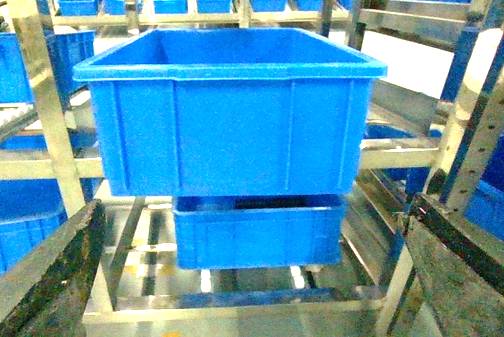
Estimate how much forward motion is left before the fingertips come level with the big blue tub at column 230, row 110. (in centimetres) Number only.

29.1

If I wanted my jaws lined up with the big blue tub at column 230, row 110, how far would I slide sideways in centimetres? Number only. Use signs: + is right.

-0.5

